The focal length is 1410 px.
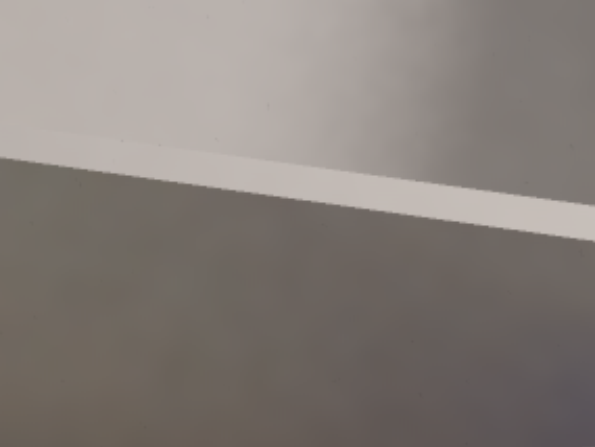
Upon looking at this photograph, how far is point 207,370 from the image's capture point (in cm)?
42.5

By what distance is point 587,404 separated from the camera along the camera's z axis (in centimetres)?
39.7

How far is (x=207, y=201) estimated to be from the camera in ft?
1.168

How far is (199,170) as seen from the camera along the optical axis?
0.354m

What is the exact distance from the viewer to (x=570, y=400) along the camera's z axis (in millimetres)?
397

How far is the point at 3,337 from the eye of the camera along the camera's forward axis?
43.4 centimetres

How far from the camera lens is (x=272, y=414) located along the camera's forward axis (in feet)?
1.442
